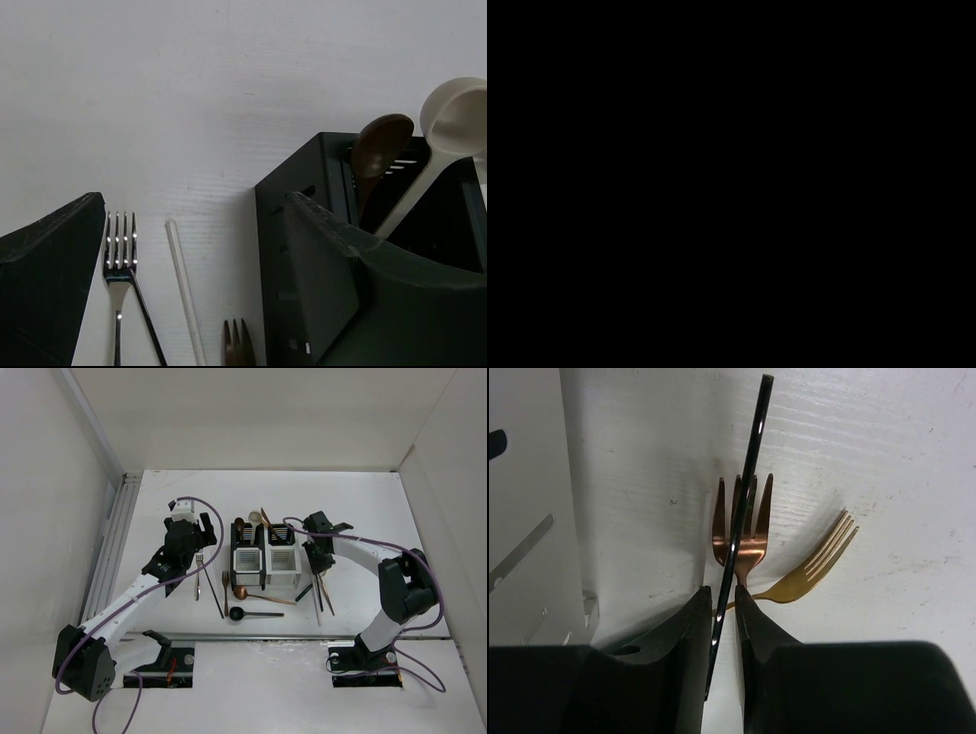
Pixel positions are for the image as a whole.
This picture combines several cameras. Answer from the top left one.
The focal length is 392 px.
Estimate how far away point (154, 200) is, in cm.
33.1
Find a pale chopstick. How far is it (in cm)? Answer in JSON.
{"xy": [184, 287], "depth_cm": 31.0}
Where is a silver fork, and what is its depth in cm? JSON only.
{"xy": [120, 258], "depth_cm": 30.9}
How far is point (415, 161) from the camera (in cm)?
24.9
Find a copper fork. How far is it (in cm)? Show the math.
Location: (235, 364)
Opposite edges: (223, 358), (254, 354)
Size in pixels = √((254 - 223)² + (358 - 354)²) = 31 px
Physical size ≈ 2.3 cm
Depth = focal length × physical size / size in pixels = 392 × 2.3 / 31 = 29.1 cm
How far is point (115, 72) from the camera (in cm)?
36.3
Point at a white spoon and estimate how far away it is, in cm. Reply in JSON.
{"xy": [463, 118], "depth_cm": 22.3}
